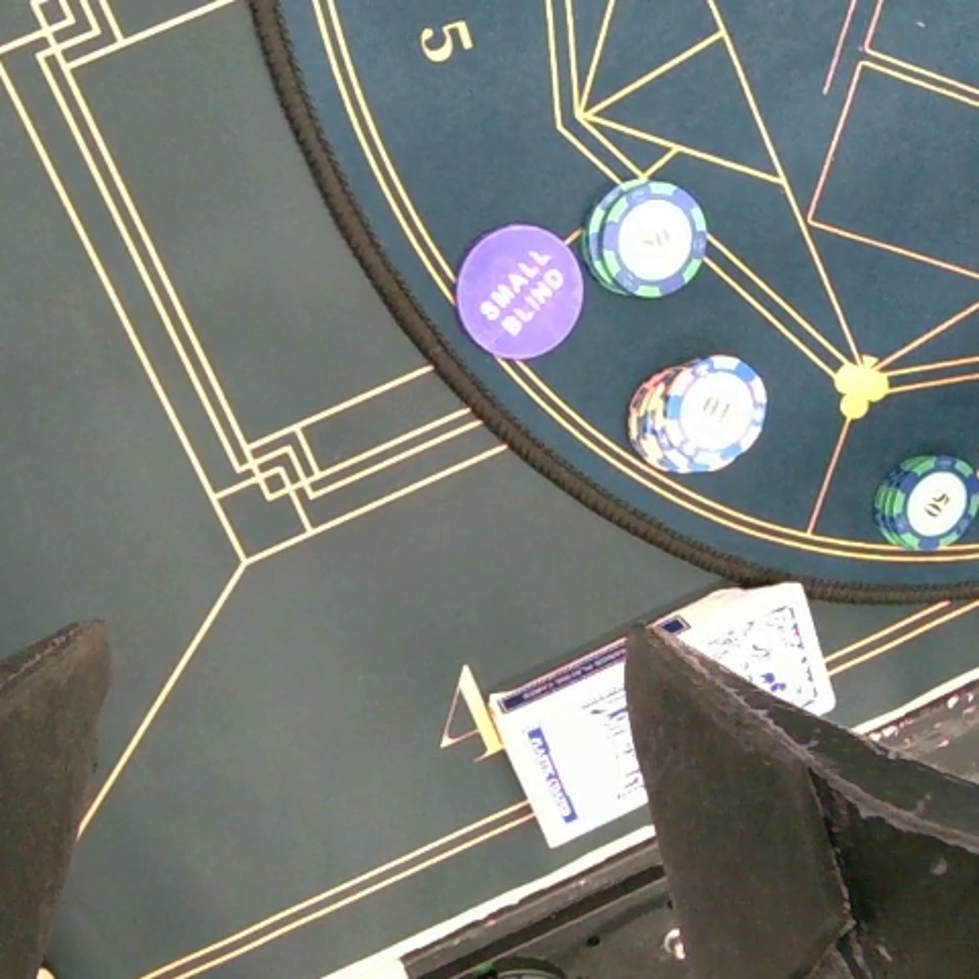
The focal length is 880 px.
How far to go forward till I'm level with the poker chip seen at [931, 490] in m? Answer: 0.159 m more.
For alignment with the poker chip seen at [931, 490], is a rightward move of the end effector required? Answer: yes
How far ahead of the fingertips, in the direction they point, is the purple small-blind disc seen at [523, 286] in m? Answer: 0.186 m.
